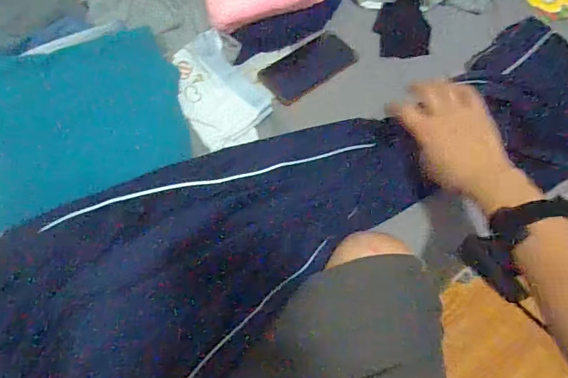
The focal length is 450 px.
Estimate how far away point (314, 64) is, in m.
0.694
